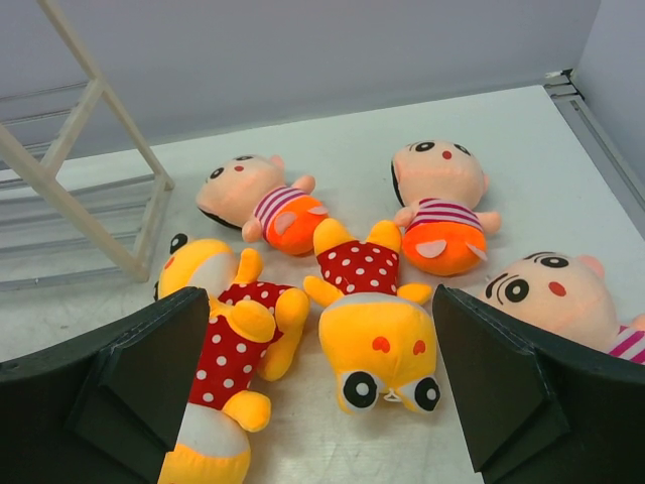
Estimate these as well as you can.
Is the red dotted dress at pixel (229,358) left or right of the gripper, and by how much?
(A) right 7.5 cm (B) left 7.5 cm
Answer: (B)
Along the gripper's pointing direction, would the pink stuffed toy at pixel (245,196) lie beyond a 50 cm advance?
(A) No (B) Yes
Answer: (A)
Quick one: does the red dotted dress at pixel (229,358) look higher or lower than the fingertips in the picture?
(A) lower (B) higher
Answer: (A)
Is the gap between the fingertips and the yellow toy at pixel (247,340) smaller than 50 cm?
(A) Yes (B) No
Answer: (A)
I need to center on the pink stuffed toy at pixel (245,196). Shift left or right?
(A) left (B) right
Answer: (A)
